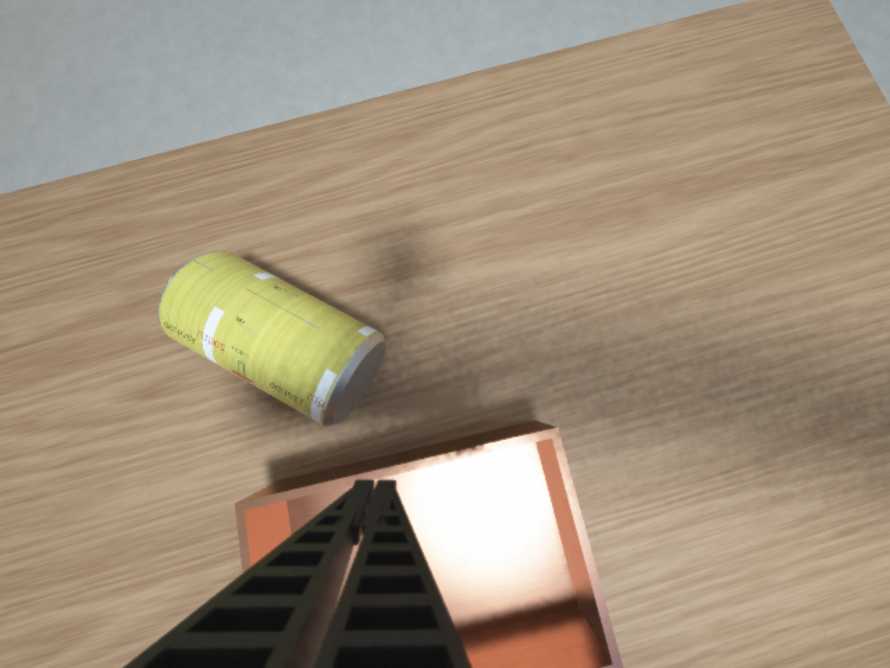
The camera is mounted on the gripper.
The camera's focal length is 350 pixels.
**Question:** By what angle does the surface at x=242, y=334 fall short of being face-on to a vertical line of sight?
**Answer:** About 10 deg.

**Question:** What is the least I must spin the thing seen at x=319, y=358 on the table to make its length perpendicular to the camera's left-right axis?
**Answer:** About 58 deg.

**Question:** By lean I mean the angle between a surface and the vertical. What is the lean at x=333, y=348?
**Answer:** About 70 deg.

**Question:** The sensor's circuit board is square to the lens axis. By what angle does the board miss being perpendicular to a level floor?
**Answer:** About 80 deg.

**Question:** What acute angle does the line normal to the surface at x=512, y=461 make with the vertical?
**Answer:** About 0 deg.

